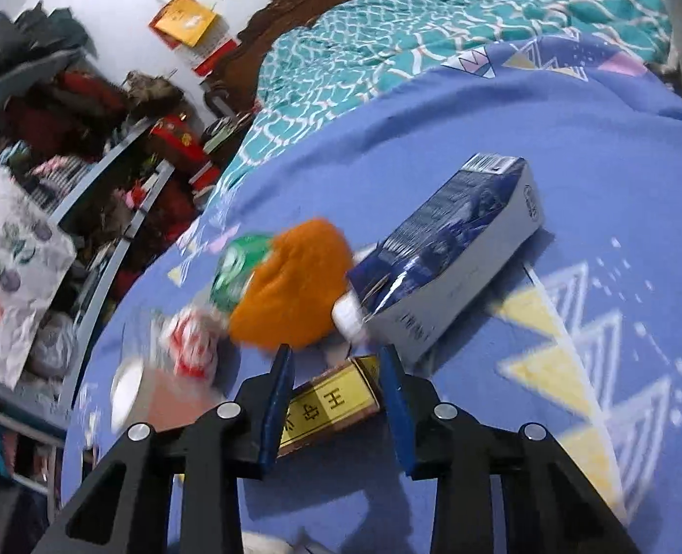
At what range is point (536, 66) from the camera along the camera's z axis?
0.244 meters

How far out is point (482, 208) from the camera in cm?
13.4

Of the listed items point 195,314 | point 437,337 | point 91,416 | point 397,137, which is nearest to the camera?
point 437,337

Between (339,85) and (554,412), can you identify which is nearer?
(554,412)

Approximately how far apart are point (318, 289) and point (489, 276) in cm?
9.0

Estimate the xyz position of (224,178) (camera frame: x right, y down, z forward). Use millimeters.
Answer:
(-272, -232, 650)

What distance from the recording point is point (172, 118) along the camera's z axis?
1.674 m

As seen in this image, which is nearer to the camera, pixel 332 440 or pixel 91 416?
pixel 332 440

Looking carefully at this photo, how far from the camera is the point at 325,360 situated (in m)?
0.190

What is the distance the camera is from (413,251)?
0.139 m

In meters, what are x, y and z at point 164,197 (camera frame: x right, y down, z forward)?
(-1.112, -0.509, 1.652)

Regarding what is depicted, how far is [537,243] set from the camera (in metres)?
0.155

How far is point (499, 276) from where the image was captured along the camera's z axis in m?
0.158

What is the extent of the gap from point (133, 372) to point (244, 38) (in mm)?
2224

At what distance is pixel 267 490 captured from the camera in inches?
5.93

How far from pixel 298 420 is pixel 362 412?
0.093 ft

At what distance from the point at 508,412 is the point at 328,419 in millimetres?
83

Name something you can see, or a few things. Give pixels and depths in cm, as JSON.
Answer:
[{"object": "orange peel", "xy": [292, 287], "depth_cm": 15.4}, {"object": "dark blue carton", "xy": [459, 253], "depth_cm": 13.4}, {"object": "yellow box", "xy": [332, 405], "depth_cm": 11.9}]
